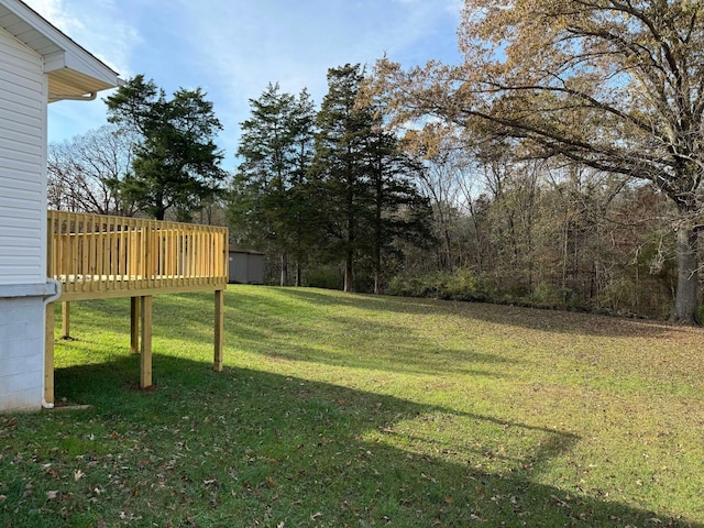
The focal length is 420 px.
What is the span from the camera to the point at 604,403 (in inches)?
277

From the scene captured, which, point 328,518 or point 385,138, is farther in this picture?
point 385,138

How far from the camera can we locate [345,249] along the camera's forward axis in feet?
66.9

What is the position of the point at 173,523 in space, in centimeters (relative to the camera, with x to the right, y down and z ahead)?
(-128, 185, 298)

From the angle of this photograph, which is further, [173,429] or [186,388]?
[186,388]

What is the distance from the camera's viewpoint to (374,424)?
18.3 feet

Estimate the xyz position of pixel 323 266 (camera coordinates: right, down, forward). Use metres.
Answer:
(-1.70, 0.17, 25.31)

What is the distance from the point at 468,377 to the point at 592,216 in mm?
9614

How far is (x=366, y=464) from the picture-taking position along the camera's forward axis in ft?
14.5

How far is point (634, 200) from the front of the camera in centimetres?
1703

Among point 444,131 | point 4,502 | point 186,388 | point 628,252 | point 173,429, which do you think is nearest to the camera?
point 4,502

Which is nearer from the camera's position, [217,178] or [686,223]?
[686,223]

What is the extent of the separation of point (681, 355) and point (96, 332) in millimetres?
14223

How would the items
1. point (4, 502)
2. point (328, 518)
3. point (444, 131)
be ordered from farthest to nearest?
point (444, 131) > point (328, 518) > point (4, 502)

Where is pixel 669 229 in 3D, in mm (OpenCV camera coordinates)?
(9536, -1041, 12539)

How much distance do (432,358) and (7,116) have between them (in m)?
9.22

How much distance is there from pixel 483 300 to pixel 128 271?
1616 cm

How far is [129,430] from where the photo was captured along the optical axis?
4.48 m

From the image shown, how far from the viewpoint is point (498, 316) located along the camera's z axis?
51.8 feet

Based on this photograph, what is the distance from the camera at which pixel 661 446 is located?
5348 mm

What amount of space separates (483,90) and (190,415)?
11.0 metres

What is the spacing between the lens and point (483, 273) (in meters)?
20.5

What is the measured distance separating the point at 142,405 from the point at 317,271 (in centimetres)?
2047
